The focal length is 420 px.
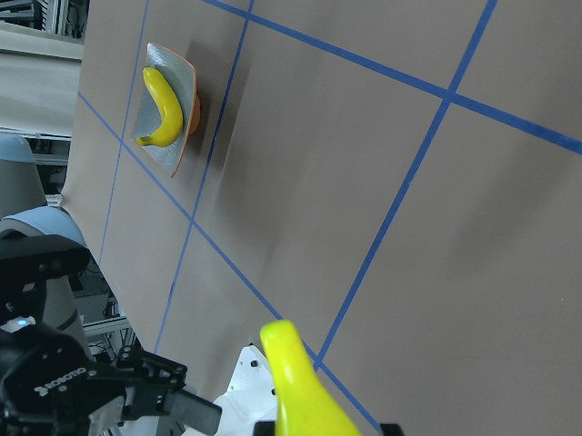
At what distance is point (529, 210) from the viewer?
1.301ft

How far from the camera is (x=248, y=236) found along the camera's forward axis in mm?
717

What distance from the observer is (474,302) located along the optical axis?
0.44m

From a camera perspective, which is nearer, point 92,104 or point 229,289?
point 229,289

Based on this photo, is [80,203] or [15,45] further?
[15,45]

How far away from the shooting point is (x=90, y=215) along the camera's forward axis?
1.30 meters

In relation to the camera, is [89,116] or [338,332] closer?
[338,332]

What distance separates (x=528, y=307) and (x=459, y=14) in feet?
1.00

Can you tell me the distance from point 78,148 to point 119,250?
447mm

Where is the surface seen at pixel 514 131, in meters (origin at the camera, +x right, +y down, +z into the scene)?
(0.215, -0.082, 0.404)

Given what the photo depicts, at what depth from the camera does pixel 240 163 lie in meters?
0.73

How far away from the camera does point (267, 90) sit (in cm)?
66.7

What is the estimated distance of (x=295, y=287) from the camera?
2.093 ft

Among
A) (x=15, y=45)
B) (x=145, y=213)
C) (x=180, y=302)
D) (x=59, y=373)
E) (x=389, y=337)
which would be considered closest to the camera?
(x=59, y=373)

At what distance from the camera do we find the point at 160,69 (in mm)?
818

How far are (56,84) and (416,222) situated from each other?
179.3cm

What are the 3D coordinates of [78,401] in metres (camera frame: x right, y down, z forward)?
(-0.142, 0.124, 0.279)

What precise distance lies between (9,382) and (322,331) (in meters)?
0.41

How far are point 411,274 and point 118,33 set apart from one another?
1.01 meters

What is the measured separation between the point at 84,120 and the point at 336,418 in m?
1.41

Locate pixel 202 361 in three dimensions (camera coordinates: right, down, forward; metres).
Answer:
(-0.180, 0.294, 0.847)

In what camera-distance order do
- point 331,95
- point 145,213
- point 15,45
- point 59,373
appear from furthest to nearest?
1. point 15,45
2. point 145,213
3. point 331,95
4. point 59,373

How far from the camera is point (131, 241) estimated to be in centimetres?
108.3
